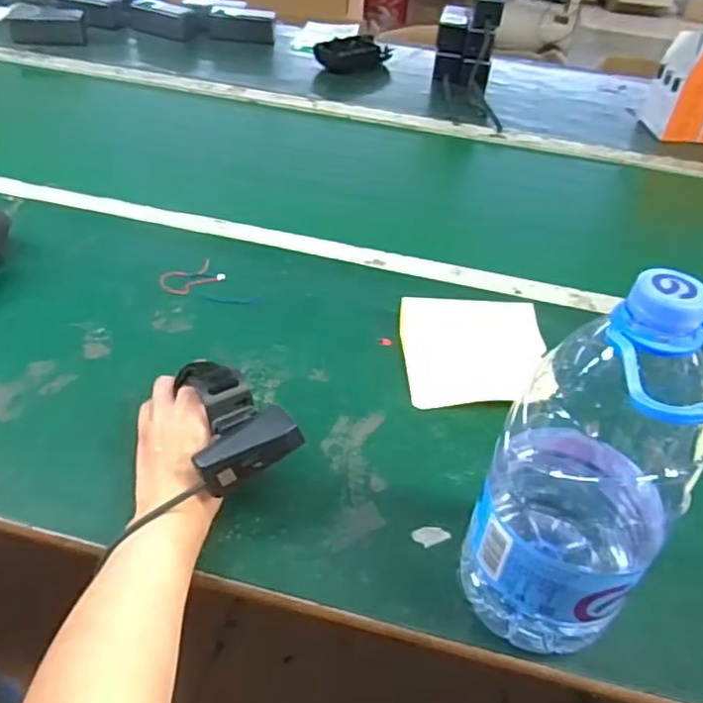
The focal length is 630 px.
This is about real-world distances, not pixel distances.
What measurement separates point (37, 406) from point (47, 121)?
3.708 ft

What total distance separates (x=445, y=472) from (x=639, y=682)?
0.187 metres

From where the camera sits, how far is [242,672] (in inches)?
43.26

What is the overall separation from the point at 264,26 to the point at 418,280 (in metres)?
0.894

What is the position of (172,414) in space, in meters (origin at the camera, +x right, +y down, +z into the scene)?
(-0.127, 0.045, 0.450)

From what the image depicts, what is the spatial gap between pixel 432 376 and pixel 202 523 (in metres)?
0.249

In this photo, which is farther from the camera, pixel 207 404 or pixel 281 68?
pixel 281 68

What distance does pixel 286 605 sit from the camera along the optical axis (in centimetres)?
41.5

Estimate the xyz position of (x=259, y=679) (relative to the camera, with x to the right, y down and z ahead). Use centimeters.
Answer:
(-15.8, 56.7, 110.0)

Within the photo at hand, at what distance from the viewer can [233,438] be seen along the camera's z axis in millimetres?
424

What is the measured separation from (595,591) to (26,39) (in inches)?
55.30

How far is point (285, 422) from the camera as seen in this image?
1.408 ft

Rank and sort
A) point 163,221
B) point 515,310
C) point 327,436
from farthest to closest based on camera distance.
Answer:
point 163,221, point 515,310, point 327,436

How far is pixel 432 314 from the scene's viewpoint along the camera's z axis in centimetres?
63.3

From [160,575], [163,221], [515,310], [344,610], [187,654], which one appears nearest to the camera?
[160,575]

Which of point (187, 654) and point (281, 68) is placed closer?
point (187, 654)

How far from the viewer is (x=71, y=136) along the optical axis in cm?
142.0

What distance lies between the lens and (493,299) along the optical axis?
66.5 centimetres

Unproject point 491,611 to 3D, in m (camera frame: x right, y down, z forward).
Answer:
(0.091, 0.169, 0.413)

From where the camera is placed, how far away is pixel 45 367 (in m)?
0.562

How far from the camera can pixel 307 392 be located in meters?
0.559

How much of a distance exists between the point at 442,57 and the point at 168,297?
2.686 feet
